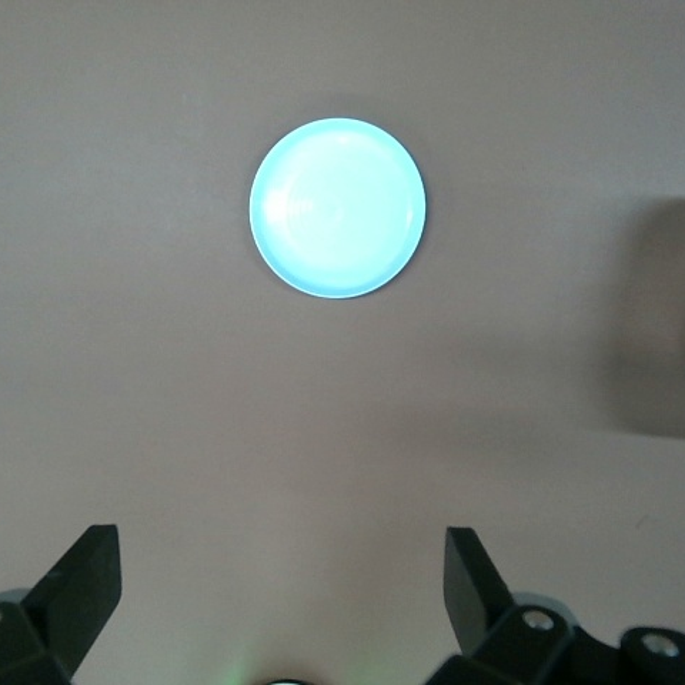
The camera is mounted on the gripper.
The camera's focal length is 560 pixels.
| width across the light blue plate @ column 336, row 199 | 185 mm. |
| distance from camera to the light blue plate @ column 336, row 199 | 592 mm. |
